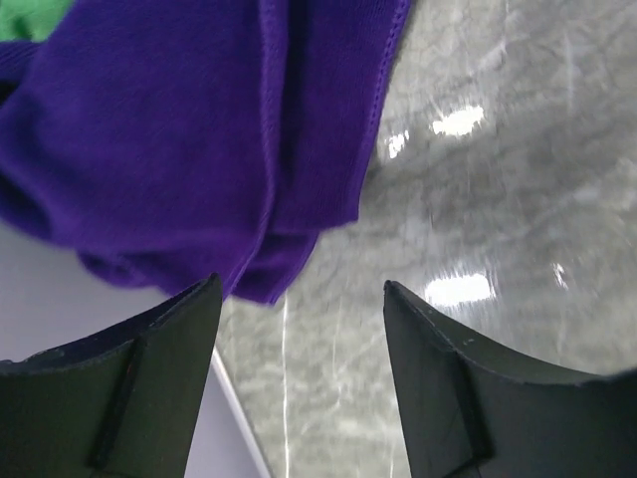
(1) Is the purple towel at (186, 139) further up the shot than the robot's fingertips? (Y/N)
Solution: Y
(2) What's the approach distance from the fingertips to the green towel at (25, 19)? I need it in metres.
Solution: 0.111 metres
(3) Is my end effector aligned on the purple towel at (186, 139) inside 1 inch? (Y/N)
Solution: N
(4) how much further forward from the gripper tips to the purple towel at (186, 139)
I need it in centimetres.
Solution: 5.2 centimetres
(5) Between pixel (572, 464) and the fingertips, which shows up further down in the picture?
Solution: pixel (572, 464)
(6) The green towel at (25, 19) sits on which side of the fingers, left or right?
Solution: left
